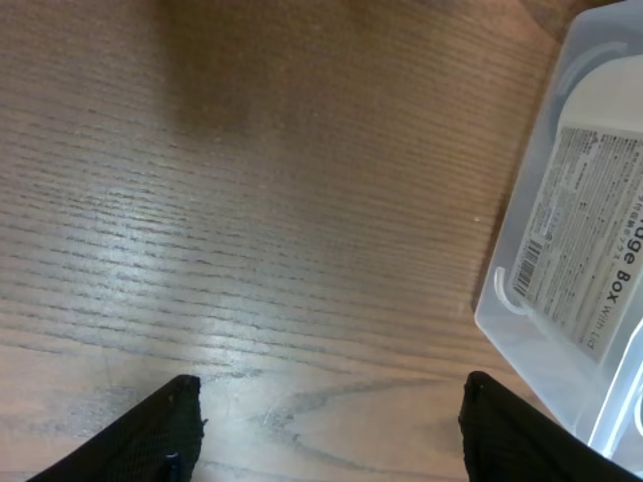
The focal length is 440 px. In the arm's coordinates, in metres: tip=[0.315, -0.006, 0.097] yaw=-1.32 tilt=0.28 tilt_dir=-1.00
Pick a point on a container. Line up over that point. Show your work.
Container: at (614, 255)
Spot straight below the gripper: (259, 233)
Error right in the image: about 0.112 m
Error up in the image: about 0.011 m (measured in the arm's xy plane; from this camera angle, the point appears below the landing spot)
Image right, in the arm's axes = (cos(yaw), sin(yaw)) = (cos(-1.32), sin(-1.32)) = (0.248, -0.969)
Image up, in the arm's axes = (-sin(yaw), cos(yaw)) = (0.969, 0.248)
Move = error right * image right + error up * image up = 0.112 * (0.248, -0.969) + 0.011 * (0.969, 0.248) = (0.038, -0.106) m
Target = tip + move = (0.315, -0.006) + (0.038, -0.106) = (0.353, -0.112) m
Distance to move = sqrt(0.038^2 + (-0.106)^2) = 0.113 m
Lined up before the move (within 0.02 m)? 0.113 >= 0.02, so no
